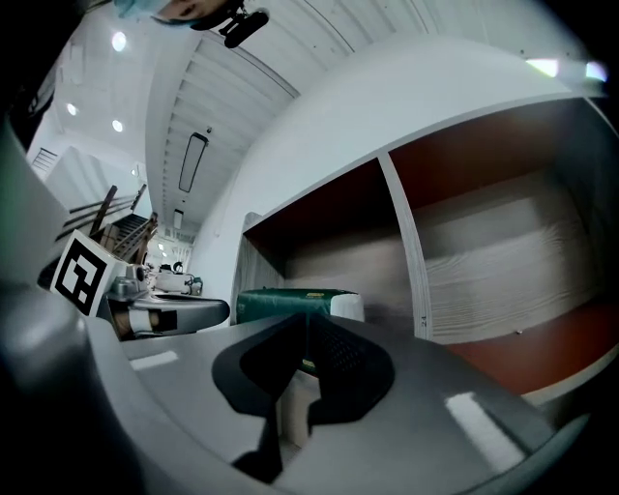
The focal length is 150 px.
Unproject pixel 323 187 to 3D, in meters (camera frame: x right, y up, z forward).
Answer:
(0.016, 0.071, 0.175)

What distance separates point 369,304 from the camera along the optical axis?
0.720 feet

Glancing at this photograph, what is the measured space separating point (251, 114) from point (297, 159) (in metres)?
1.484

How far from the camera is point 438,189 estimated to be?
15.7 centimetres

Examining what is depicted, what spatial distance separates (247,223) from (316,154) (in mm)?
344

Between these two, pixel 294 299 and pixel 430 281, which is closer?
pixel 294 299

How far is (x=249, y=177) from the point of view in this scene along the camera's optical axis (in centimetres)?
101.8

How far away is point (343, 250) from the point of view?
283 millimetres

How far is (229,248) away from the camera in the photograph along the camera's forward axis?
0.823 meters

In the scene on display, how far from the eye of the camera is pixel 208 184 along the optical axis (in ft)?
7.160

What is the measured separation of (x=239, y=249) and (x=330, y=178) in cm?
24.4

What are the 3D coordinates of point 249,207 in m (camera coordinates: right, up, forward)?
(-0.347, 0.206, 0.778)

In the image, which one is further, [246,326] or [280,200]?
[280,200]

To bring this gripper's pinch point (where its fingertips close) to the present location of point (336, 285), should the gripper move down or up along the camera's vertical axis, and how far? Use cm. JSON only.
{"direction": "down", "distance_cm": 2.7}

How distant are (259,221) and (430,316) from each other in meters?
0.273

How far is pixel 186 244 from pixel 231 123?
4342 millimetres

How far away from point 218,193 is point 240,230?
6.953ft

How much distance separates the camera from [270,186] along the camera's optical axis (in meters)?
0.657

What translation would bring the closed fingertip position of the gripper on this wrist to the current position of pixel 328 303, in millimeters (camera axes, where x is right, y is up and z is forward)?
(22, 2, 14)

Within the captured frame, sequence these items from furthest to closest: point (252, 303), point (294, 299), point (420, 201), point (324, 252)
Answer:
1. point (324, 252)
2. point (420, 201)
3. point (252, 303)
4. point (294, 299)

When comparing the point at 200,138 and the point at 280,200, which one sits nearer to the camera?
the point at 280,200

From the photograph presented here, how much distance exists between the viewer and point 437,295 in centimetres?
15.7

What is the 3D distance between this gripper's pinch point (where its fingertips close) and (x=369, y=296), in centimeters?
16.0

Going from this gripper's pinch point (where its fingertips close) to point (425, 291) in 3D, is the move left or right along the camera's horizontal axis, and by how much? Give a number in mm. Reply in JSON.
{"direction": "right", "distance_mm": 80}

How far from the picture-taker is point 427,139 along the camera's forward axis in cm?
9.8

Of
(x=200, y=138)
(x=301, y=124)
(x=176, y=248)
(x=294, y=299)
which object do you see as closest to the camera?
(x=294, y=299)

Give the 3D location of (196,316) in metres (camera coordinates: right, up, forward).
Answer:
(-0.112, -0.072, 0.114)
